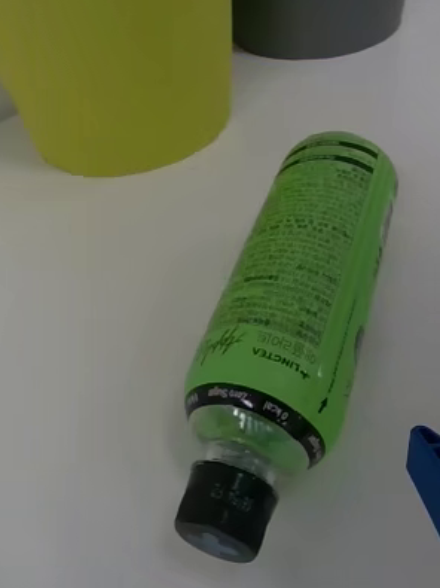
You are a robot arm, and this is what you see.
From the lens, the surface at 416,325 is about 28 cm away.
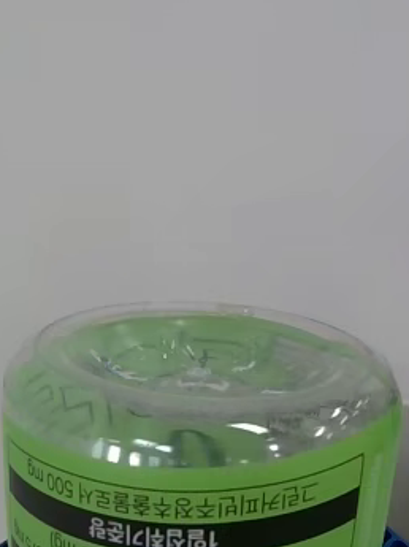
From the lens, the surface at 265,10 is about 42 cm away.
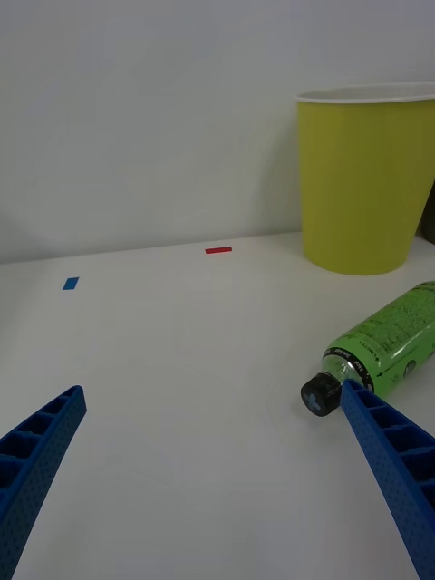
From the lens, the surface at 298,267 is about 55 cm away.
